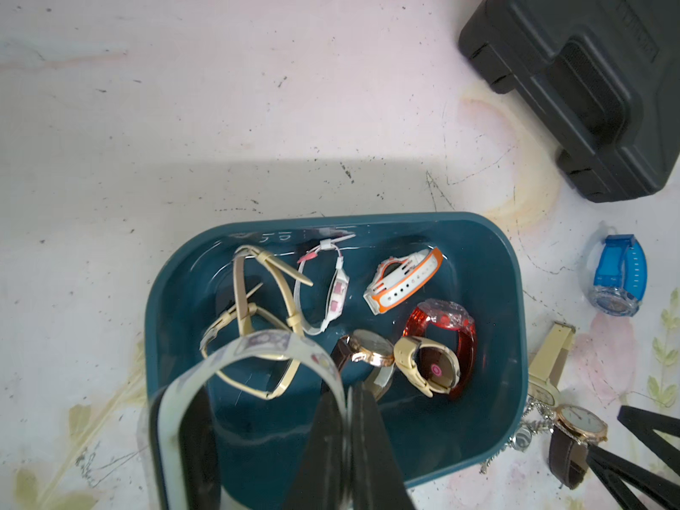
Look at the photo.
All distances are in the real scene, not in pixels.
Prompt: Next, the distance between the point at (284,52) and the point at (597,72).
Response: Approx. 0.273 m

Prompt: Looking at this photo, what's the depth of the point at (313,471)?
Response: Approx. 0.065 m

Prompt: Which has the larger depth value, the point at (394,151) or the point at (134,279)?
Response: The point at (394,151)

Prompt: How far off is the point at (168,18) from whoever took this picture?
Response: Approx. 0.206 m

Prompt: Give me the range from the camera to the point at (597,72).
Response: Approx. 0.245 m

Prompt: is the camera less than 0.1 m away from the point at (241,400)
Answer yes or no.
Response: No

